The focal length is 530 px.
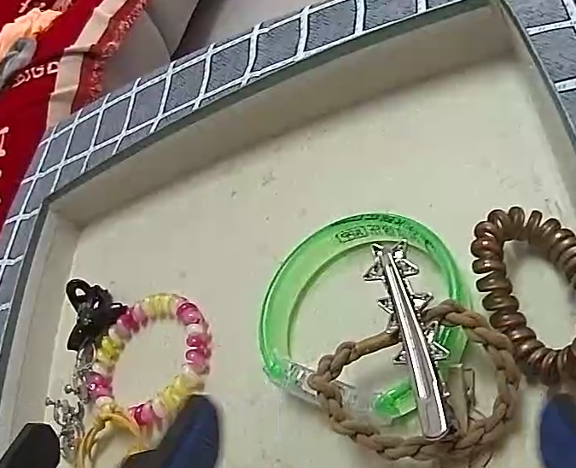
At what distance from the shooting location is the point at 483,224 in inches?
6.10

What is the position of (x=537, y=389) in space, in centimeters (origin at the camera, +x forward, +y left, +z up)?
(13.9, -7.3, -4.6)

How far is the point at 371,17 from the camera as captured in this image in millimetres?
292

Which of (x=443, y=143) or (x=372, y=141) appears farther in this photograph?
(x=372, y=141)

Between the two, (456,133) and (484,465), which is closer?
(484,465)

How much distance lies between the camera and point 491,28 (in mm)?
202

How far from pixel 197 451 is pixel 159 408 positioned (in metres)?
0.12

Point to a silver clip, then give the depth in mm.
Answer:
[414, 343], 142 mm

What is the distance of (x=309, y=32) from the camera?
31.7cm

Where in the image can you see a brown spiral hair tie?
[542, 292]

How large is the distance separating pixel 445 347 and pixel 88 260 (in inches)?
9.30

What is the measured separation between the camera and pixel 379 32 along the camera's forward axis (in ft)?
0.71

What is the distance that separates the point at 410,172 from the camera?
0.682 ft

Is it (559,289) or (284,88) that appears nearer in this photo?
(559,289)

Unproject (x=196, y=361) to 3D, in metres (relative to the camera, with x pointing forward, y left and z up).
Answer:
(0.208, 0.038, -0.051)

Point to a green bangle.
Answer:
(290, 283)

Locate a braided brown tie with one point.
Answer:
(503, 369)

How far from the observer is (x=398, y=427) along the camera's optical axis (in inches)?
6.09

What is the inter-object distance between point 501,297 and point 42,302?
259mm

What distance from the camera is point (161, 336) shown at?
23.4 cm

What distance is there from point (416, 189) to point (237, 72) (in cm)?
18.2
